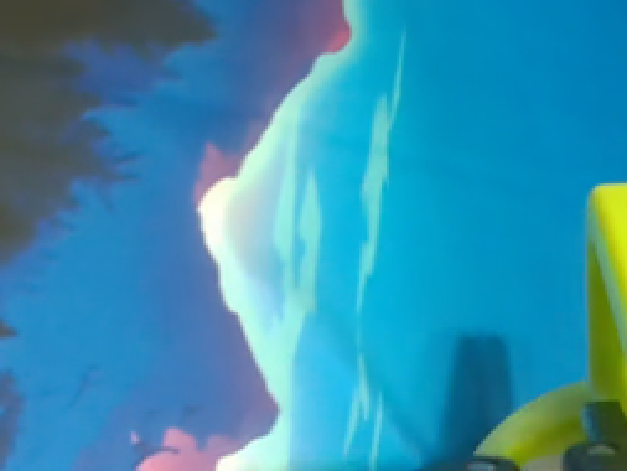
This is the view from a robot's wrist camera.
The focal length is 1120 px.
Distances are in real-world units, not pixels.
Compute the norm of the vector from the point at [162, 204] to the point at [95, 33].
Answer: Approximately 9.9 centimeters.
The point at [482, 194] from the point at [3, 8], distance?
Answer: Approximately 26.8 centimeters.
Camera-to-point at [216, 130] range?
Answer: Approximately 60.0 centimeters.
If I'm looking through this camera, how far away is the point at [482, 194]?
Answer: Approximately 63.2 centimeters.
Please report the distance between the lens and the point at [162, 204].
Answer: Approximately 57.9 centimeters.
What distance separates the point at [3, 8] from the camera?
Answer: Approximately 59.2 centimeters.
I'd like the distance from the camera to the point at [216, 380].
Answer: Approximately 56.0 centimeters.
